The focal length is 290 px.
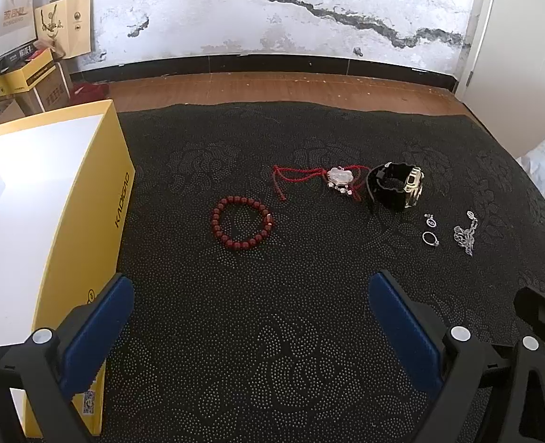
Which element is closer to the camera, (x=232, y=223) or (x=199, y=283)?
(x=199, y=283)

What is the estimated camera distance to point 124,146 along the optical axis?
0.29 metres

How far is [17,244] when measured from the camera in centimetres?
25.1

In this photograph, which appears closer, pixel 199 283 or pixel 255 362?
pixel 255 362

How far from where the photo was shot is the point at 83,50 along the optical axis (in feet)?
3.55

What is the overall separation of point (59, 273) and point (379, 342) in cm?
26.0

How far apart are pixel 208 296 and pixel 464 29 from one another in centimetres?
204.2

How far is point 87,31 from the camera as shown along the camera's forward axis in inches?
40.57

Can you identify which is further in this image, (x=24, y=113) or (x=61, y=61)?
(x=61, y=61)

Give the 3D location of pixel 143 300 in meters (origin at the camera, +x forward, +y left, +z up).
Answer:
(0.243, 0.117, -0.076)

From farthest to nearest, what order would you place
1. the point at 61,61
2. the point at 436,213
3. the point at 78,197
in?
the point at 61,61, the point at 436,213, the point at 78,197

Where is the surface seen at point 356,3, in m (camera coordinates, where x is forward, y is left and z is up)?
(1.171, -0.478, 1.128)

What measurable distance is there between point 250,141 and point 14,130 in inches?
12.73

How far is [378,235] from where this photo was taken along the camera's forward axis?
1.006 ft

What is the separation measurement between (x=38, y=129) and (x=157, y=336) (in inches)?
10.82

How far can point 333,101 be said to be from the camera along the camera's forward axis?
4.336 ft

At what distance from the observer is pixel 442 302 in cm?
25.9

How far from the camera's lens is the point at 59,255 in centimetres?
15.4

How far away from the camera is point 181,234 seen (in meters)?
0.29

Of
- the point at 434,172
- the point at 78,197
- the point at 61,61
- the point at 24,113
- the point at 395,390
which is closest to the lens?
the point at 78,197

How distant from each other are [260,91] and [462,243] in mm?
1260

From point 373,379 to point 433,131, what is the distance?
1.380ft

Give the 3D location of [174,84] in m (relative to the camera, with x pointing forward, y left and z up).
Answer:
(1.354, 0.514, 0.720)
